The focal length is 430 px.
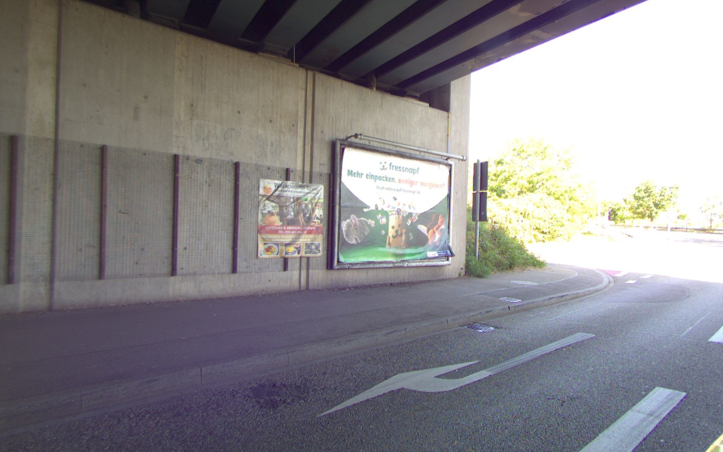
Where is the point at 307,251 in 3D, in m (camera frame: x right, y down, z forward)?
(-1.12, 0.52, 9.15)

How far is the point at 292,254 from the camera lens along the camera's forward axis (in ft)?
29.2

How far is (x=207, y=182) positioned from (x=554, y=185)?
5457 cm

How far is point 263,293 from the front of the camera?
8462 millimetres

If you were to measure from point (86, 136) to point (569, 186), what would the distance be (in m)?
54.8

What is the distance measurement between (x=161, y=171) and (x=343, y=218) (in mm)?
3710

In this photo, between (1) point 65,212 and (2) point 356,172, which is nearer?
(1) point 65,212

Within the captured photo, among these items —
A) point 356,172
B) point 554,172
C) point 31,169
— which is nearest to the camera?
point 31,169

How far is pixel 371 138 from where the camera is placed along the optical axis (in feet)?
30.6

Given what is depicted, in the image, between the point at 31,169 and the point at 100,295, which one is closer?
the point at 31,169

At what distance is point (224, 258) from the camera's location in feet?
26.5

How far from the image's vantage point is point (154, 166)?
7324mm

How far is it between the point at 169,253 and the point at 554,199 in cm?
4987

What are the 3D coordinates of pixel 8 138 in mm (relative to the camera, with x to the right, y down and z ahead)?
(-4867, -1165, 6198)

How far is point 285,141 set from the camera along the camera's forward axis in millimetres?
8811

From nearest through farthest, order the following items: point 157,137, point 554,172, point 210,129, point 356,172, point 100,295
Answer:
point 100,295, point 157,137, point 210,129, point 356,172, point 554,172

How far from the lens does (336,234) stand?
9419 millimetres

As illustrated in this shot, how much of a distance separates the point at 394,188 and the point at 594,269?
38.3 feet

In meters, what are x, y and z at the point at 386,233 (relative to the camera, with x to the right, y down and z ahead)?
(0.62, 0.17, 10.30)

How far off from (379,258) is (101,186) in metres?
5.70

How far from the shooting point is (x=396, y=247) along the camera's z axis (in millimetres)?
10520

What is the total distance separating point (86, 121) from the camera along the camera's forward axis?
265 inches

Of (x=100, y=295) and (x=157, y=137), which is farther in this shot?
(x=157, y=137)
